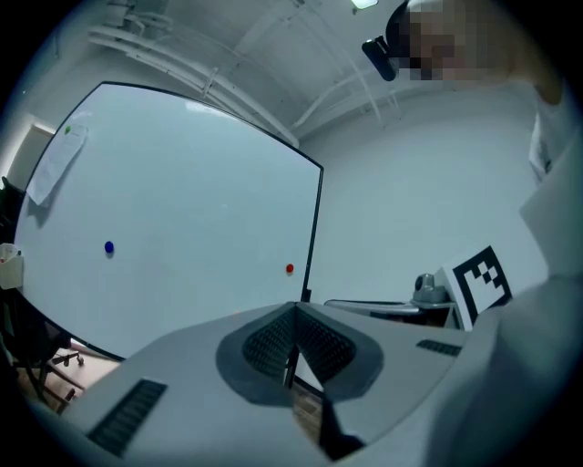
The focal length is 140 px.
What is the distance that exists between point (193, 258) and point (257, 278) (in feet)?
0.624

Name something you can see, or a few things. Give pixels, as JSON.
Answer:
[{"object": "blue magnet", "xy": [109, 246]}]

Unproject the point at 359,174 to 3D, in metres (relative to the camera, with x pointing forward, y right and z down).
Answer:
(1.305, 0.710, -0.629)

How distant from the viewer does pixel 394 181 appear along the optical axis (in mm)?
1043

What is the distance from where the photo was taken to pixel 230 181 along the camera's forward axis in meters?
0.389

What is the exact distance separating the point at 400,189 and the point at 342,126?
1400 mm

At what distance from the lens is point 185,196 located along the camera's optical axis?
1.029ft

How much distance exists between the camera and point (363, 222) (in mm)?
1152

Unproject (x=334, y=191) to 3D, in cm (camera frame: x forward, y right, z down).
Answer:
(144.8, 47.1, -46.6)

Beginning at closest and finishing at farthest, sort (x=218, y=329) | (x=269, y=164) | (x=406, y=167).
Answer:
1. (x=218, y=329)
2. (x=269, y=164)
3. (x=406, y=167)

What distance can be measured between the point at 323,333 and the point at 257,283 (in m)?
0.362

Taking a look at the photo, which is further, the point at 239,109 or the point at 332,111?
the point at 332,111

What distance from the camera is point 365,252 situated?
3.520ft

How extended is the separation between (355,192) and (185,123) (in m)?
1.386

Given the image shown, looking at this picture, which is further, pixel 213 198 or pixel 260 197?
pixel 260 197

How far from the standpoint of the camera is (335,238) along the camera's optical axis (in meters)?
1.291

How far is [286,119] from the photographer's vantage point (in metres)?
1.785

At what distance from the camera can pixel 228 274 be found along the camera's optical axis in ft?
1.172
